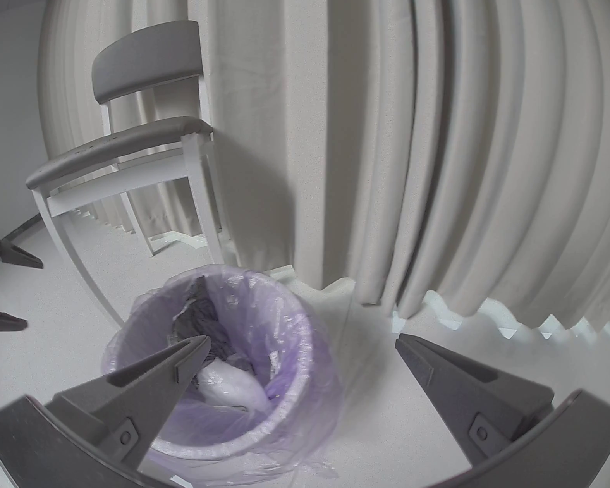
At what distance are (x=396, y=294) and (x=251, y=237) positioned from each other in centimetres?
37.8

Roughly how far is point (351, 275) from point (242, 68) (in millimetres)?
555

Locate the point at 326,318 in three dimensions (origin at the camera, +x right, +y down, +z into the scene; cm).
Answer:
(5.4, 18.7, 48.2)

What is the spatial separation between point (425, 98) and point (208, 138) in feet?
1.26

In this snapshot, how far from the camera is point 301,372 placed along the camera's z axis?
0.520 ft

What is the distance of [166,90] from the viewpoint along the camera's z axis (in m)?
0.46

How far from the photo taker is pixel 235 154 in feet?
1.29

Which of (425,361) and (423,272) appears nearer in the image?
(425,361)

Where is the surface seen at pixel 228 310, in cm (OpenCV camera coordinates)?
(-10.9, 9.5, 26.7)

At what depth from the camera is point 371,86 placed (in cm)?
29.8

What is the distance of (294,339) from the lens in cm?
20.5

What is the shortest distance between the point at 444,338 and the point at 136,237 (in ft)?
4.19

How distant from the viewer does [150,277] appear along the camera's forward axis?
0.58 metres

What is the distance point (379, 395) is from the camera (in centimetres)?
31.9

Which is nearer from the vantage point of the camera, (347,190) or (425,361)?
(425,361)

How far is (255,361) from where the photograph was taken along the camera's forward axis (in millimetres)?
264

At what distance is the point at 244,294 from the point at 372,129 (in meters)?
0.36

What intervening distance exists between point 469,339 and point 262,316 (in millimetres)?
513

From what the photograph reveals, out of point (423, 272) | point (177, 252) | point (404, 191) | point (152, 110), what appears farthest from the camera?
point (177, 252)

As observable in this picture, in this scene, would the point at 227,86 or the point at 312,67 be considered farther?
the point at 227,86

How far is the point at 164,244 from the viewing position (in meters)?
0.76

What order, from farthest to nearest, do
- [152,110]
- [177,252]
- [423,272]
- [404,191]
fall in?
[177,252]
[152,110]
[423,272]
[404,191]

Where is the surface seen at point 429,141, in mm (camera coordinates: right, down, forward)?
(176, -143, 235)
